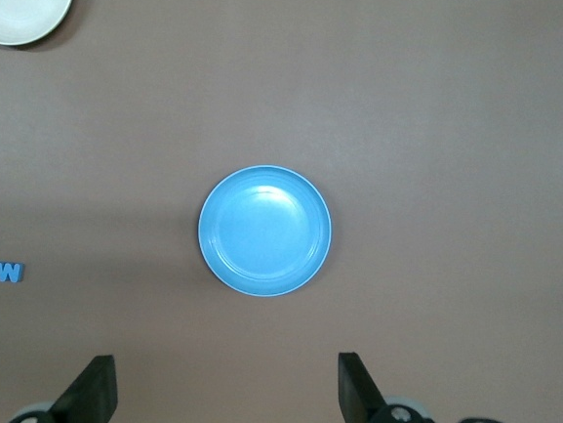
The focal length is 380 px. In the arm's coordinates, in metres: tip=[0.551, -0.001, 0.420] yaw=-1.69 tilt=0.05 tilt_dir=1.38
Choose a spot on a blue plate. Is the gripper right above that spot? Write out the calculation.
Blue plate: at (264, 220)
Where the gripper would land: (256, 229)
Error right in the image ≈ 0.013 m
Error up in the image ≈ 0.014 m
Image right, in the arm's axes = (cos(yaw), sin(yaw)) = (cos(-1.69), sin(-1.69)) = (-0.119, -0.993)
Image up, in the arm's axes = (-sin(yaw), cos(yaw)) = (0.993, -0.119)
Move = error right · image right + error up · image up = 0.013 · (-0.119, -0.993) + 0.014 · (0.993, -0.119) = (0.012, -0.015) m
Goal = tip + move = (0.551, -0.001) + (0.012, -0.015) = (0.563, -0.016) m
Length of the move = √(0.012² + (-0.015)²) = 0.019 m
Lined up (within 0.02 m)? 0.019 < 0.02, so yes
